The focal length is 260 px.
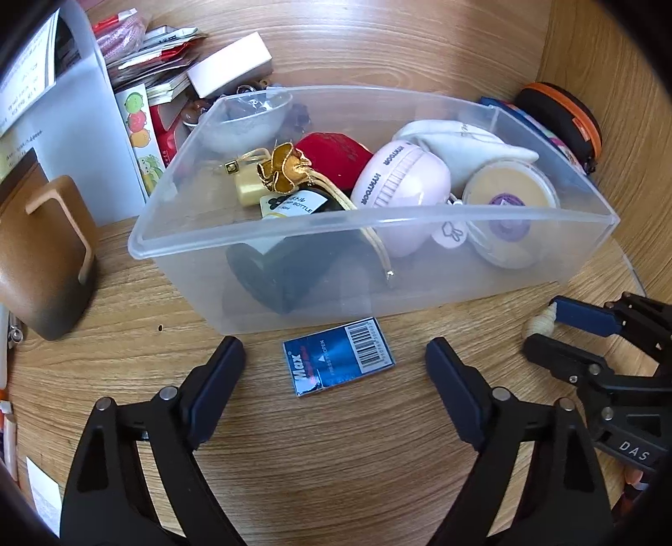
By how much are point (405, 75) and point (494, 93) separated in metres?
0.168

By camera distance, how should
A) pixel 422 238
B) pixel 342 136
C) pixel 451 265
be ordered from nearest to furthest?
pixel 422 238, pixel 451 265, pixel 342 136

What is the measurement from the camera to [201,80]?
0.509 ft

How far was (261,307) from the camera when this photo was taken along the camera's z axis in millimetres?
103

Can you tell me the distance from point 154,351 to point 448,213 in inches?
6.03

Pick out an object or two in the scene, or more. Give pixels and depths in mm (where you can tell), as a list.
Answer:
- pink round case [399,185]: 108 mm
- red pouch [332,153]: 136 mm
- brown mug [38,260]
- small blue box [338,363]: 111 mm

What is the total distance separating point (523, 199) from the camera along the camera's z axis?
0.380ft

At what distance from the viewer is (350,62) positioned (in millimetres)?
231

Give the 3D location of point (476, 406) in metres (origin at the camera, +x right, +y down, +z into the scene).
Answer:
(0.043, 0.042, 0.063)

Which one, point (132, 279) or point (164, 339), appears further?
point (132, 279)

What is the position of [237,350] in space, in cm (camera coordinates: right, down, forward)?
(-4.4, 3.5, 10.5)

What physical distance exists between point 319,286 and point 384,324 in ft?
0.175

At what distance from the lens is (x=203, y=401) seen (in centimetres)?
6.9

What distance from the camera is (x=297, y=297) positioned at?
3.95 inches

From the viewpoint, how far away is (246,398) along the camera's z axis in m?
0.104

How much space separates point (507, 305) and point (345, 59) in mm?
302

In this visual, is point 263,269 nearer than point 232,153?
Yes

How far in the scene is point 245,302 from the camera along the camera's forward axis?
97 millimetres
